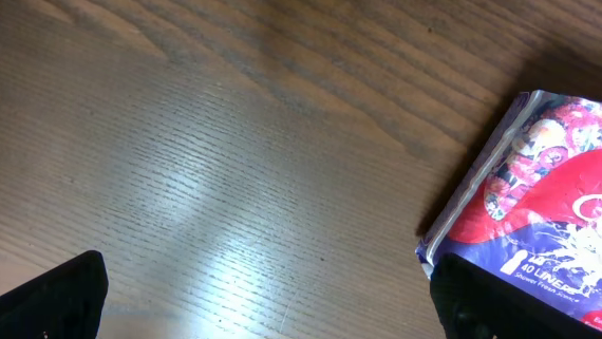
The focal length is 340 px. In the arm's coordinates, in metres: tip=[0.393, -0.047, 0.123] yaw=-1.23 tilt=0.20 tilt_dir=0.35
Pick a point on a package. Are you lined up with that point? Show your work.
Package: pixel (519, 223)
Where the gripper would land: (265, 150)
Offset right in the picture ≈ 0.132 m
Offset up in the picture ≈ -0.023 m
Picture right, in the arm's axes = (cos(yaw), sin(yaw)) = (cos(-1.23), sin(-1.23)) = (0.334, -0.942)
Picture up, in the arm's axes = (-sin(yaw), cos(yaw)) = (0.942, 0.334)
Move = offset right × picture right + offset up × picture up = 0.132 × (0.334, -0.942) + (-0.023) × (0.942, 0.334) = (0.022, -0.132) m
Target = tip + move = (0.393, -0.047) + (0.022, -0.132) = (0.415, -0.179) m
Length of the move = √(0.022² + (-0.132)²) = 0.134 m
Lined up (within 0.02 m)? 0.134 ≥ 0.02, so no
